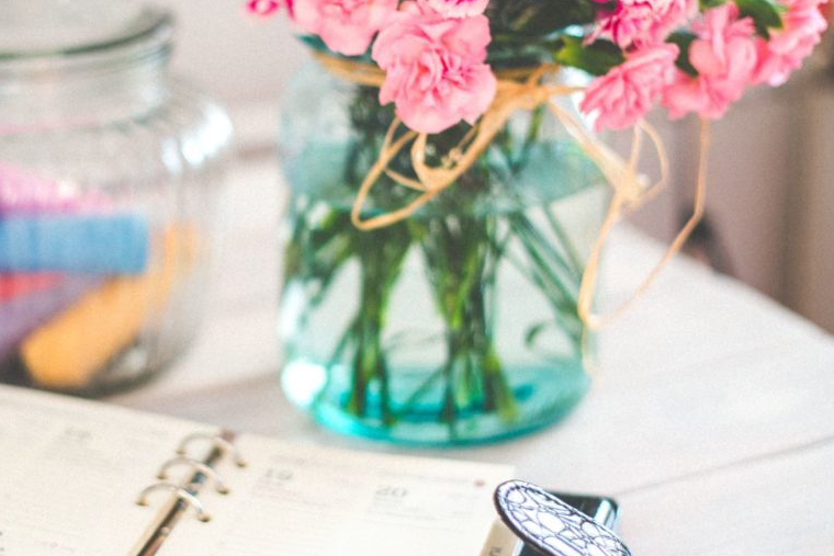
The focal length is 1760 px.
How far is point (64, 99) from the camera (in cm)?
75.1
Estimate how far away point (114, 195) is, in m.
0.762
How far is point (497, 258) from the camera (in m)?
0.678
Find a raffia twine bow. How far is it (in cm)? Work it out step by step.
Location: (491, 127)
Opposite edges: (317, 59), (700, 217)
Size in pixels = √((700 - 317)² + (217 - 59)²) = 414 px
True size ≈ 15.4 cm
Distance from the camera = focal length · true size / size in pixels = 1760 · 15.4 / 414 = 65.5 cm
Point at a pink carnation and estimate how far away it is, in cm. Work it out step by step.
Location: (435, 66)
Opposite edges: (409, 2), (457, 122)
Size in pixels = √((457 - 409)² + (122 - 2)²) = 129 px
True size ≈ 4.4 cm
Distance from the camera = focal length · true size / size in pixels = 1760 · 4.4 / 129 = 60.0 cm
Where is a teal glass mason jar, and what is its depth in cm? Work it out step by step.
Location: (434, 275)
Opposite edges: (315, 59), (517, 433)
Size in pixels = √((517 - 315)² + (433 - 59)²) = 425 px
True size ≈ 16.8 cm
Distance from the camera = focal length · true size / size in pixels = 1760 · 16.8 / 425 = 69.6 cm
